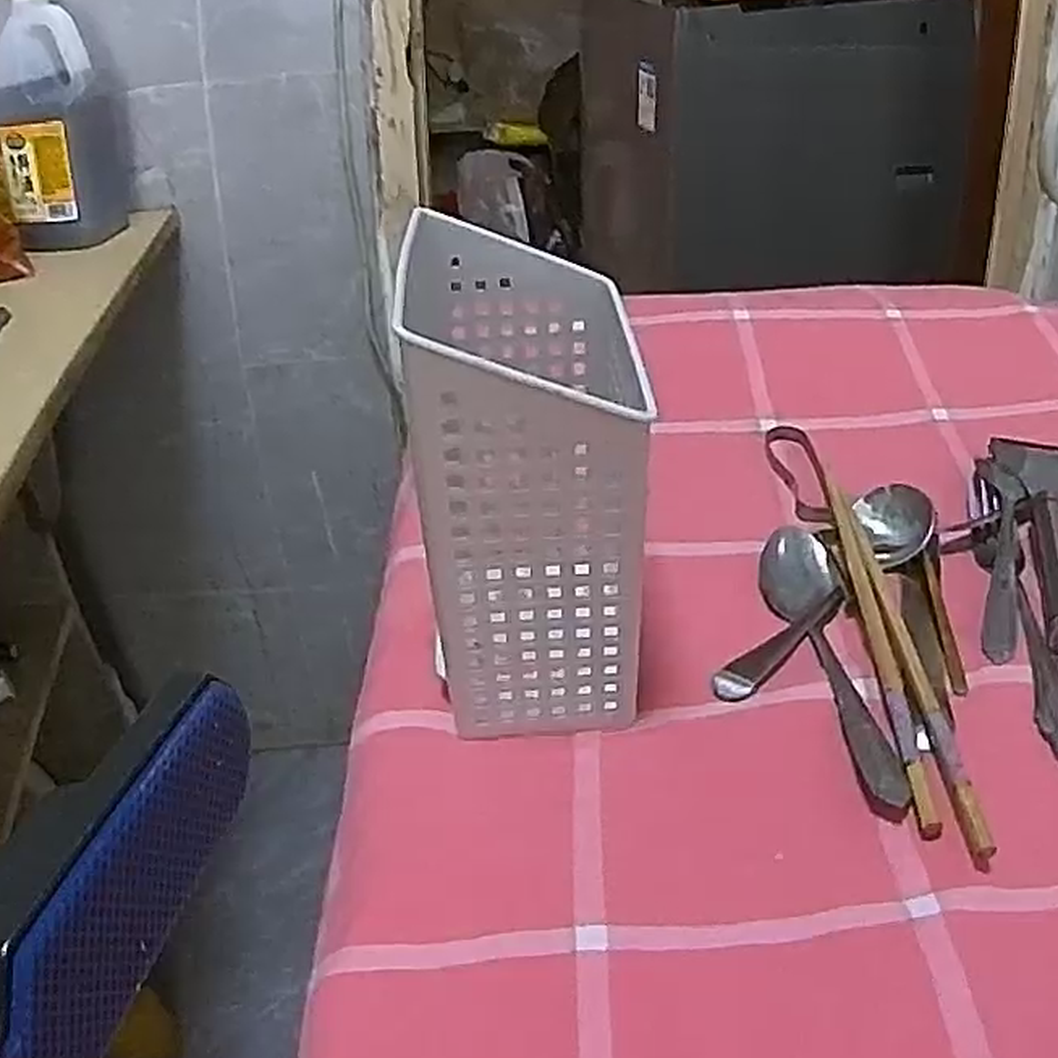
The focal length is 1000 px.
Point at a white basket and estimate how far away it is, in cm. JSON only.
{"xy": [539, 573], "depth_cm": 32.2}
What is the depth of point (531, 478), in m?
0.302
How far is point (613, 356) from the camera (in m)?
0.371
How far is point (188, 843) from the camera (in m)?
0.088
